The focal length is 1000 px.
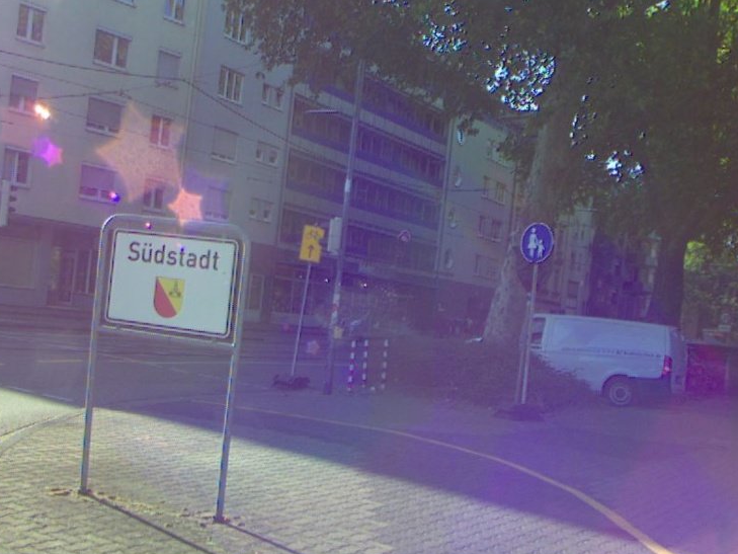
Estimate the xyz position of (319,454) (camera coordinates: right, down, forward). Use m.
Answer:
(-0.50, 1.66, 9.72)

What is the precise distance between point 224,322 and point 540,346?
17137 millimetres

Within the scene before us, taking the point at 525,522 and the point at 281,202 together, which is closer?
the point at 525,522

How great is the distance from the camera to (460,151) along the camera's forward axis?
7019 cm

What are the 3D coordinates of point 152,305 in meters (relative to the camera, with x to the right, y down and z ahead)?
(-1.41, 0.17, 6.36)

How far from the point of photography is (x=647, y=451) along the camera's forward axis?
44.0ft

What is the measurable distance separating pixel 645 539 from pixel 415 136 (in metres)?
58.1

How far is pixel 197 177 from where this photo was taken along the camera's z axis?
45597 millimetres

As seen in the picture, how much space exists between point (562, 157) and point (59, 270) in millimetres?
27949

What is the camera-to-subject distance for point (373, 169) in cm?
6012

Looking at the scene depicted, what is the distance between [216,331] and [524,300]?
1490 centimetres

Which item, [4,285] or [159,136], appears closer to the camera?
[4,285]

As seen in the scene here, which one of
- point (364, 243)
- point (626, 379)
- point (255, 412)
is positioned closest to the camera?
point (255, 412)

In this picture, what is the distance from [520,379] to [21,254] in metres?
26.1

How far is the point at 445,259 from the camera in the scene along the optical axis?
73939 mm

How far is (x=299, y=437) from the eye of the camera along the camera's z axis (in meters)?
10.8

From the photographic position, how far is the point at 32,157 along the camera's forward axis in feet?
126

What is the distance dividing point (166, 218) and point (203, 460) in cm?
3648

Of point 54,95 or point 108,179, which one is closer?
point 54,95

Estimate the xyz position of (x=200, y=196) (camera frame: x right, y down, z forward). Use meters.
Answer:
(-7.86, -3.55, 45.88)

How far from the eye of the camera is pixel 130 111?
42.0 metres

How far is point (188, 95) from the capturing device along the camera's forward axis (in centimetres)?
4455

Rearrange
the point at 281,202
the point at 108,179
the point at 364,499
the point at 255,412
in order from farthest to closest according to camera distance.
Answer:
the point at 281,202 > the point at 108,179 > the point at 255,412 > the point at 364,499
